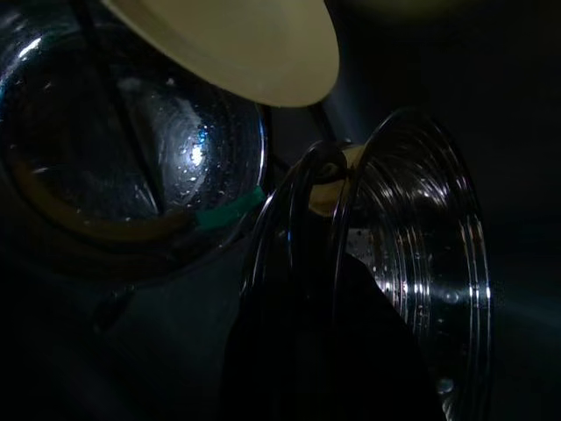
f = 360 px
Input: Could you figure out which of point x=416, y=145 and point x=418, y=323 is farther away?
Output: Point x=418, y=323 is more distant.
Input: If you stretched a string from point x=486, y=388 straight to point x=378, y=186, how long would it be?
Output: 11.5 centimeters
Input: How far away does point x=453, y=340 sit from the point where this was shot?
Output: It's about 18.9 centimeters away.
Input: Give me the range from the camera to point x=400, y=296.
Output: Around 19.5 centimeters.
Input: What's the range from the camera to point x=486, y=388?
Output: About 17.6 centimeters.
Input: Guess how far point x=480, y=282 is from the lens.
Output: The camera is 19.4 centimeters from point x=480, y=282.
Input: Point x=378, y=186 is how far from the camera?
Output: It's about 17.9 centimeters away.
